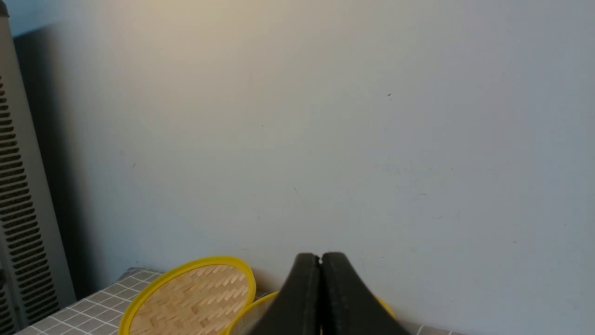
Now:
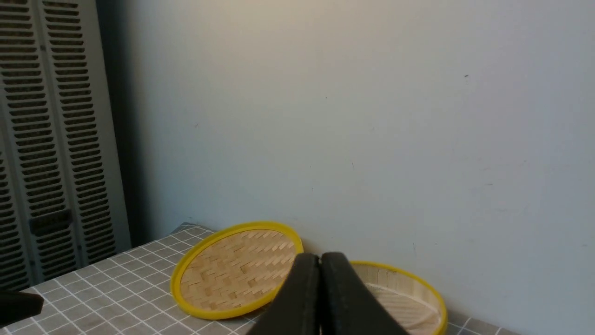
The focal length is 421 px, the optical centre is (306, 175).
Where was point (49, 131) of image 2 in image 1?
out of view
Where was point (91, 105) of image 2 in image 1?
[18, 156]
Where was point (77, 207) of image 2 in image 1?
[11, 266]
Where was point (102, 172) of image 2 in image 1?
[37, 225]
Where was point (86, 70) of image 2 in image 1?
[10, 121]
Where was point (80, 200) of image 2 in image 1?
[13, 258]
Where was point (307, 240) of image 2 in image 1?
[258, 270]
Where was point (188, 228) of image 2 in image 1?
[135, 273]
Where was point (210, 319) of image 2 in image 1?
out of view
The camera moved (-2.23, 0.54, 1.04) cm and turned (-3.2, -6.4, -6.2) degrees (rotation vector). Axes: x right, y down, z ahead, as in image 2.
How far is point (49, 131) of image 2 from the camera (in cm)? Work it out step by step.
Match in image 1: out of view, so can't triangulate
Depth by eye ≈ 104.8 cm
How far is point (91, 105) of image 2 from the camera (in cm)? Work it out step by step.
Match in image 1: (18, 156)
Lens distortion: small
Corrected for the turn = (18, 156) rotated by (3.2, 6.4, 6.2) degrees = (86, 108)
Parallax in x = 86 - 91 = -5 px, too small to triangulate
Depth by eye ≈ 113.6 cm
